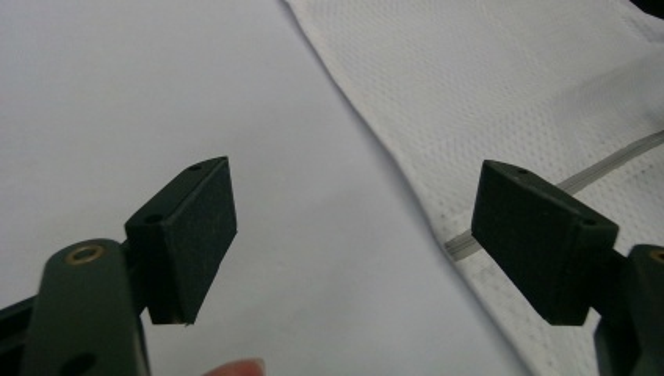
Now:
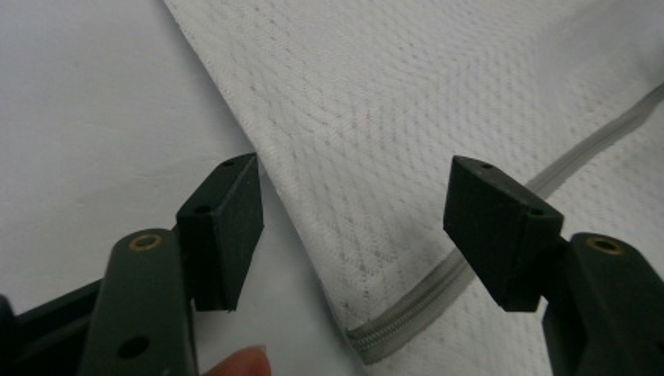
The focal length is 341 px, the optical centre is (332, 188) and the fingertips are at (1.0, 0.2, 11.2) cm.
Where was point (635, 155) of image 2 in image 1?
[643, 171]
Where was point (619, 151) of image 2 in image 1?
[629, 168]
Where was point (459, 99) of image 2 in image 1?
[503, 135]
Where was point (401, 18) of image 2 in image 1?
[461, 93]
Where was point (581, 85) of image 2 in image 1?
[594, 127]
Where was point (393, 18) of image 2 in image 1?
[456, 93]
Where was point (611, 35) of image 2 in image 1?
[618, 95]
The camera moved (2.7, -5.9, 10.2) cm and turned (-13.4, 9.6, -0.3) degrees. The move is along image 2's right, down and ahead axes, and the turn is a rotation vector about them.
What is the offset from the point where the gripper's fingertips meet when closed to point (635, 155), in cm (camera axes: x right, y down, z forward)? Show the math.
Same point in image 1: (643, 171)
Lens distortion: small
With the camera's turn undone = (643, 171) rotated by (13.4, -9.6, 0.3) degrees = (560, 97)
Shift in x = 560 - 635 = -75 px
Pixels from centre = 560 - 332 = 228 px
Depth = (focal length * move right - pixels from centre * move ahead) / shift = (341 * 2.7 - 228 * 10.2) / (-75) = (920.7 - 2325.6) / (-75) = -1404.9 / (-75) = 18.7 cm
Right of the camera ≈ 16.8 cm
Down from the camera ≈ -1.8 cm
From the fingertips = (right, down, depth) - fingertips = (16.8, -1.8, 18.7) - (1.0, 0.2, 11.2) = (15.8, -2.0, 7.5) cm
Between the fingers? no
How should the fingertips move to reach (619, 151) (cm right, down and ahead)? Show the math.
Same point in image 1: (629, 168)
Lens distortion: small
With the camera's turn undone = (629, 168) rotated by (13.4, -9.6, 0.3) degrees = (550, 94)
Shift in x = 550 - 619 = -69 px
Pixels from centre = 550 - 332 = 218 px
Depth = (focal length * move right - pixels from centre * move ahead) / shift = (341 * 2.7 - 218 * 10.2) / (-69) = (920.7 - 2223.6) / (-69) = -1302.9 / (-69) = 18.9 cm
Right of the camera ≈ 16.1 cm
Down from the camera ≈ -2.1 cm
From the fingertips = (right, down, depth) - fingertips = (16.1, -2.1, 18.9) - (1.0, 0.2, 11.2) = (15.1, -2.3, 7.7) cm
Between the fingers? no
